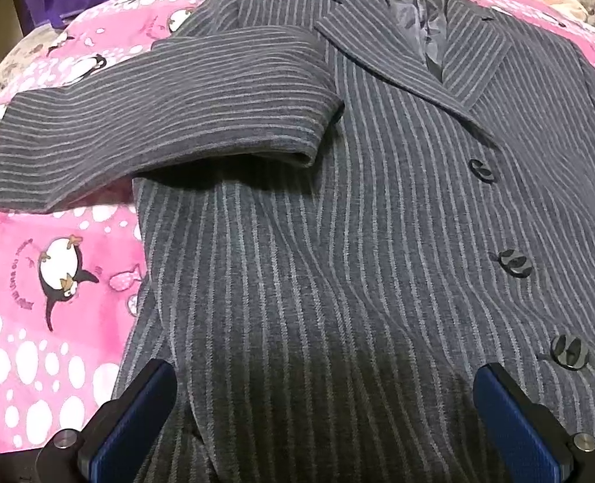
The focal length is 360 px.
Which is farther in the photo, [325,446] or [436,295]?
[436,295]

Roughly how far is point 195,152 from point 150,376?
11.4 centimetres

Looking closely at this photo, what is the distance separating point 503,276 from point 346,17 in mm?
263

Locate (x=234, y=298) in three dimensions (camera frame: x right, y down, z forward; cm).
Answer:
(-2.7, 2.4, 15.1)

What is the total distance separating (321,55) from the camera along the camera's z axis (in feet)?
0.742

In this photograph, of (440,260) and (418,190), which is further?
(418,190)

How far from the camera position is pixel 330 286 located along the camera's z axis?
16.2 centimetres

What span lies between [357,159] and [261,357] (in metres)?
0.138

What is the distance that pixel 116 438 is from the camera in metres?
0.069

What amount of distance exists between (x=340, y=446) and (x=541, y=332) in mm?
110

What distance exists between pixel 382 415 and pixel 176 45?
10.99 inches

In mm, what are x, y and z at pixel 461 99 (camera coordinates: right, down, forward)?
(131, -118, 253)

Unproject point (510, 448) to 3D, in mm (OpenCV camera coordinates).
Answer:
(57, 55, 72)

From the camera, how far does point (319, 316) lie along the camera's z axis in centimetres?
14.8

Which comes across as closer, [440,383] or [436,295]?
[440,383]

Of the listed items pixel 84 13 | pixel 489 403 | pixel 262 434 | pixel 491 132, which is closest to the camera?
pixel 489 403

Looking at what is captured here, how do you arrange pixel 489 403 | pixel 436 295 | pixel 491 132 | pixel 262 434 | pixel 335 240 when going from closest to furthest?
pixel 489 403 → pixel 262 434 → pixel 436 295 → pixel 335 240 → pixel 491 132

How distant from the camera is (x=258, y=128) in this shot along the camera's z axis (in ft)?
0.548

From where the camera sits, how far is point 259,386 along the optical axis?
0.124m

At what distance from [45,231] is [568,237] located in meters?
0.346

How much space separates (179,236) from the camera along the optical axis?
170 millimetres

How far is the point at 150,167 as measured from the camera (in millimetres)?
176

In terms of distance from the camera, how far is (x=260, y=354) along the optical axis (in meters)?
0.134
